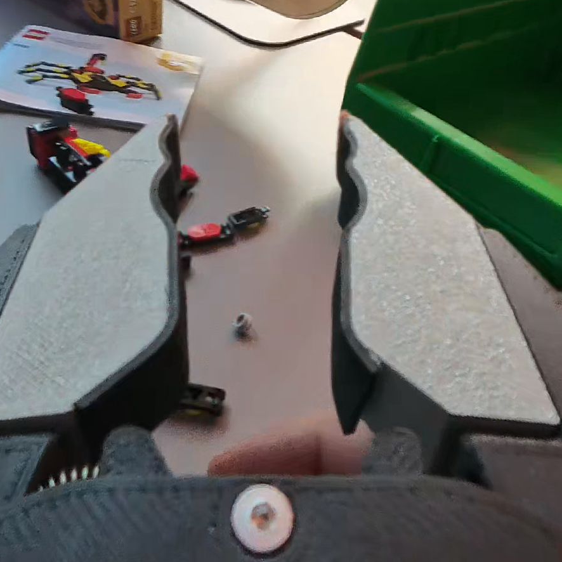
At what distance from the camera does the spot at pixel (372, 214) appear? 0.097 m or so.
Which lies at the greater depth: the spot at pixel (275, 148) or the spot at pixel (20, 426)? Farther: the spot at pixel (275, 148)
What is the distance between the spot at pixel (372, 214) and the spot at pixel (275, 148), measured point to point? Estimated: 0.220 m.
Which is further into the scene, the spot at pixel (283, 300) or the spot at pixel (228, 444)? That would be the spot at pixel (283, 300).
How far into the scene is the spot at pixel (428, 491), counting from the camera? The camera is 0.059 m from the spot at pixel (428, 491).
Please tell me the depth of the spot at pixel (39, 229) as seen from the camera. About 0.090 m from the camera.
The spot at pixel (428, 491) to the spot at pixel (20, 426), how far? That's roughly 0.047 m.
